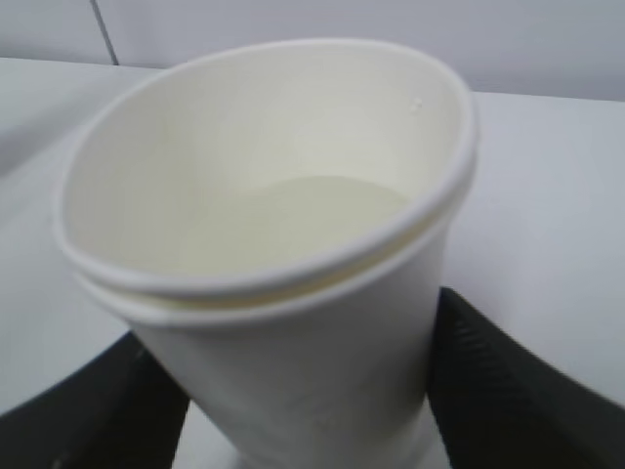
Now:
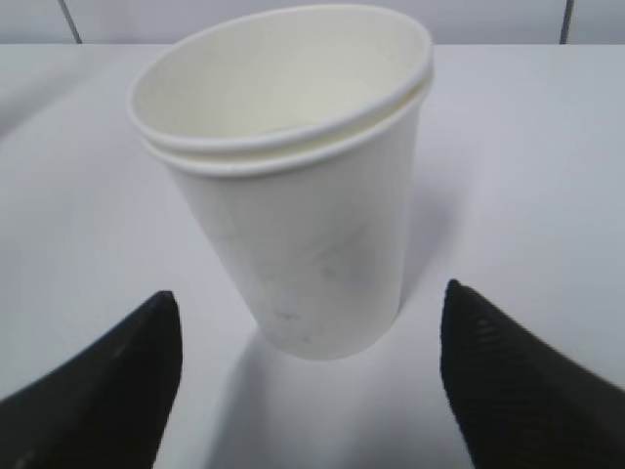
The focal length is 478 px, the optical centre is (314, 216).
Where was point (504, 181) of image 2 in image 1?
[580, 279]
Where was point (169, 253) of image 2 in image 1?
hidden
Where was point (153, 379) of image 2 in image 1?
on the gripper
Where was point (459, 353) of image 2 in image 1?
on the gripper
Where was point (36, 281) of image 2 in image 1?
[35, 357]
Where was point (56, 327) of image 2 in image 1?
hidden
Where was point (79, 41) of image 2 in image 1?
[114, 62]
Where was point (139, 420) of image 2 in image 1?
on the gripper
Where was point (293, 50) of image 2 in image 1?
[341, 139]
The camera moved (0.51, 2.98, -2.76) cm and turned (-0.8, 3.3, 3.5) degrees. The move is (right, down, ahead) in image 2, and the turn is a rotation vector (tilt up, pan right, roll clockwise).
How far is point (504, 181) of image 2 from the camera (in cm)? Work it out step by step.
Match in image 1: (580, 279)
Lens distortion: small
Corrected for the turn = (580, 279) rotated by (0.8, -3.3, -3.5) degrees = (548, 255)
Parallax in y = 255 - 181 = 74 px
Pixels from centre = 255 - 216 = 39 px
Depth = (focal length · move down - pixels from centre · move ahead) / parallax = (478 · 2.98 - 39 · (-2.76)) / 74 = (1424.44 - (-107.64)) / 74 = 1532.08 / 74 = 20.7 cm
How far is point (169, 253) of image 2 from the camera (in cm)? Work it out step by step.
Match in image 1: hidden, so can't triangulate
Depth by eye ≈ 20.6 cm
